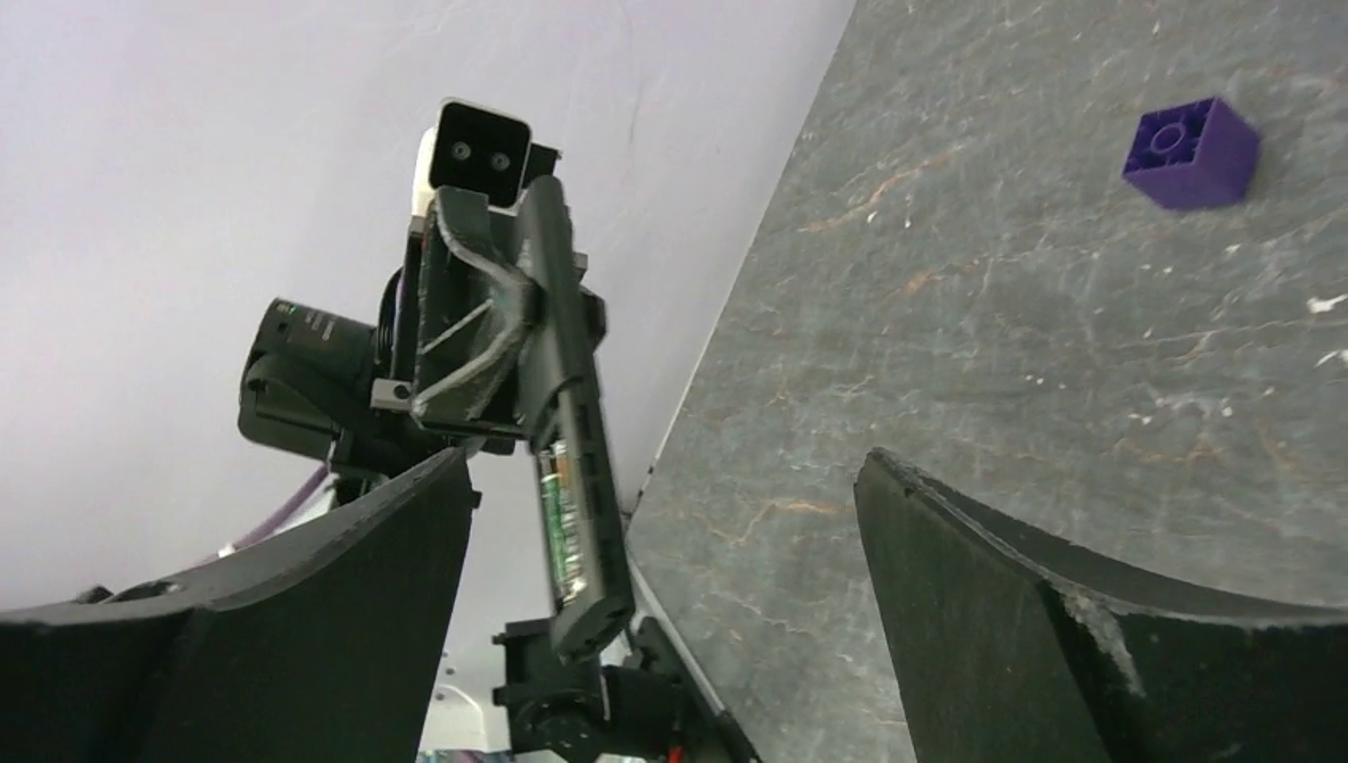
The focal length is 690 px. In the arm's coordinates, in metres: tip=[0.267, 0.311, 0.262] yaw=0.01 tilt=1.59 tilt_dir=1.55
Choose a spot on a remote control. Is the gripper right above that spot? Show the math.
Remote control: pixel (565, 431)
Spot straight below the gripper: (1241, 672)
Gap right in the image ≈ -0.026 m
Gap up in the image ≈ 0.019 m
Image right, in the arm's axes = (cos(yaw), sin(yaw)) = (cos(0.01), sin(0.01)) = (1.000, 0.010)
Image up, in the arm's axes = (-sin(yaw), cos(yaw)) = (-0.010, 1.000)
Move = gap right × image right + gap up × image up = -0.026 × (1.000, 0.010) + 0.019 × (-0.010, 1.000) = (-0.026, 0.019) m
Target = tip + move = (0.267, 0.311) + (-0.026, 0.019) = (0.241, 0.330) m
Distance to move = √((-0.026)² + 0.019²) = 0.032 m
Lined up (within 0.02 m)? 0.032 ≥ 0.02, so no
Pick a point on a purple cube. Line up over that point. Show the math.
Purple cube: pixel (1193, 151)
Spot straight below the gripper: (1241, 672)
Gap right in the image ≈ 0.096 m (measured parallel to the ground, though from here the point appears left of the landing spot)
Gap up in the image ≈ 0.183 m
Image right, in the arm's axes = (cos(yaw), sin(yaw)) = (cos(0.01), sin(0.01)) = (1.000, 0.010)
Image up, in the arm's axes = (-sin(yaw), cos(yaw)) = (-0.010, 1.000)
Move = gap right × image right + gap up × image up = 0.096 × (1.000, 0.010) + 0.183 × (-0.010, 1.000) = (0.094, 0.184) m
Target = tip + move = (0.267, 0.311) + (0.094, 0.184) = (0.361, 0.495) m
Distance to move = √(0.094² + 0.184²) = 0.207 m
Lined up before moving (within 0.02 m)? 0.207 ≥ 0.02, so no
